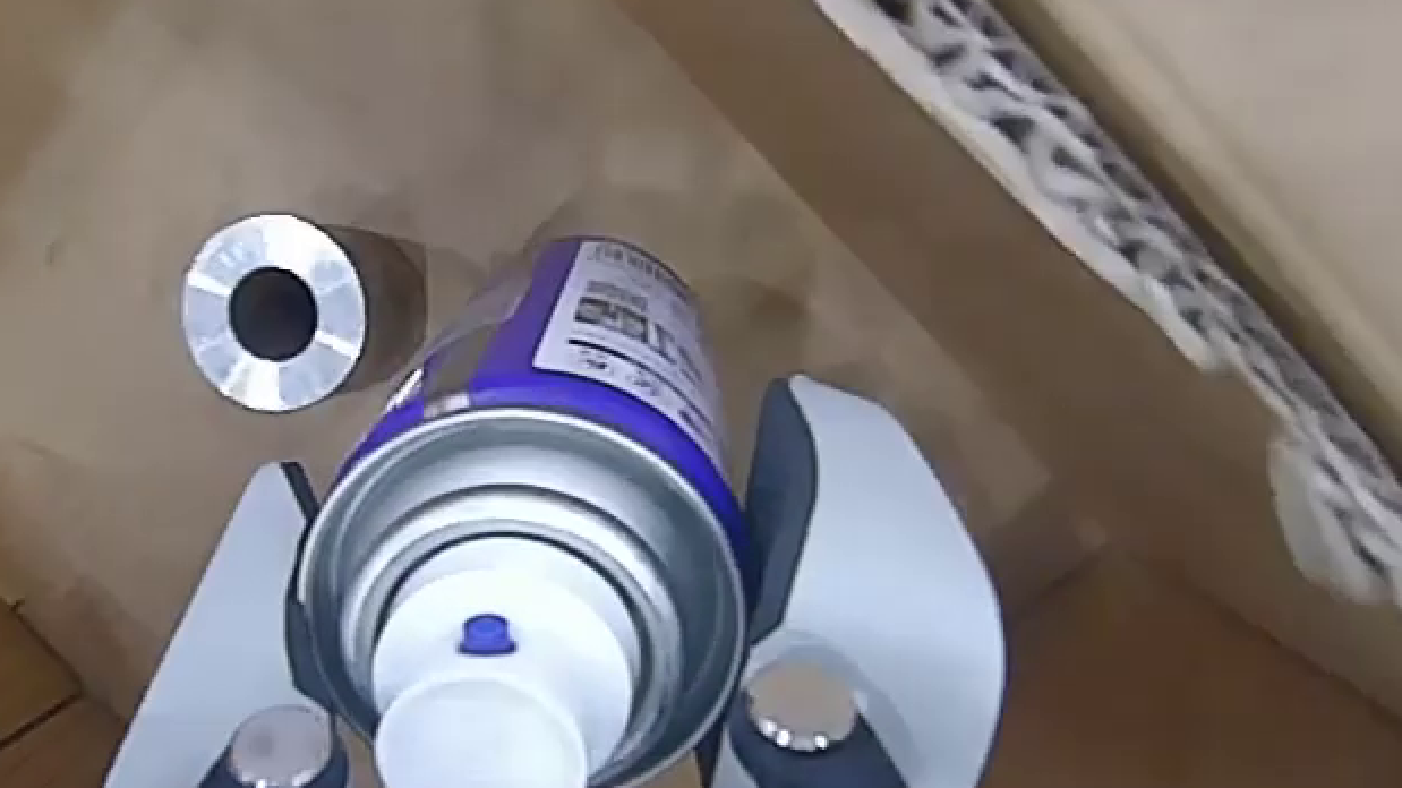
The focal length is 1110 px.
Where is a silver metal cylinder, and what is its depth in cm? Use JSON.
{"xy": [297, 311], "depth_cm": 22.4}
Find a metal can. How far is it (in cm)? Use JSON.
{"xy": [519, 585], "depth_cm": 9.3}
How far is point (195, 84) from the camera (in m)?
0.26
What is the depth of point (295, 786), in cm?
8.7
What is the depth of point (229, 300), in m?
0.22
